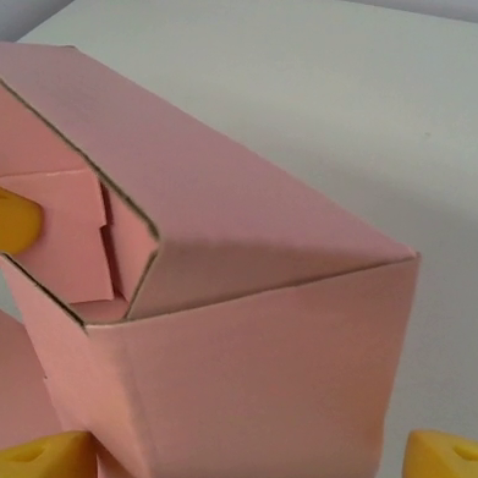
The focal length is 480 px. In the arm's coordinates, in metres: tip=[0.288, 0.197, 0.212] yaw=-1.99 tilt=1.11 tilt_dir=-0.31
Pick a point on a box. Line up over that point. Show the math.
Box: at (247, 379)
Spot straight below the gripper: (253, 450)
Gap right in the picture ~ 0.004 m
Gap up in the picture ~ 0.005 m
Picture right, in the arm's axes = (cos(yaw), sin(yaw)) = (cos(-1.99), sin(-1.99)) = (-0.407, -0.913)
Picture up, in the arm's axes = (-sin(yaw), cos(yaw)) = (0.913, -0.407)
Move = gap right * picture right + gap up * picture up = 0.004 * (-0.407, -0.913) + 0.005 * (0.913, -0.407) = (0.003, -0.006) m
New position = tip + move = (0.288, 0.197) + (0.003, -0.006) = (0.291, 0.191) m
Length of the move = sqrt(0.003**2 + (-0.006)**2) = 0.007 m
Already lined up (within 0.02 m)? 0.007 < 0.02, so yes
